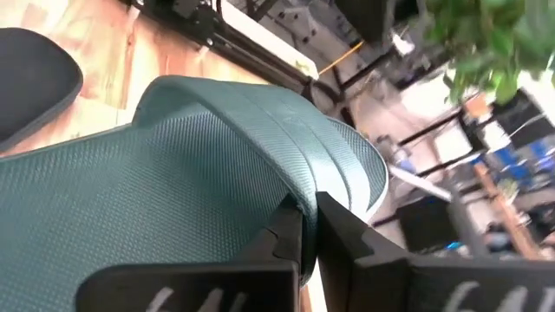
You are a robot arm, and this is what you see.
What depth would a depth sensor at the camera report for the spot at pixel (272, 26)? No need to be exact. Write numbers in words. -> Two hundred seventy-nine centimetres
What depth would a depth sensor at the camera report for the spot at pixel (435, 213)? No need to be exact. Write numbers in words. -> Two hundred sixty-two centimetres
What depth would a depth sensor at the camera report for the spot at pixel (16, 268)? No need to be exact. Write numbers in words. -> Eleven centimetres
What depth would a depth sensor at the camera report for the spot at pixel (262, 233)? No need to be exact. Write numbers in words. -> Seven centimetres
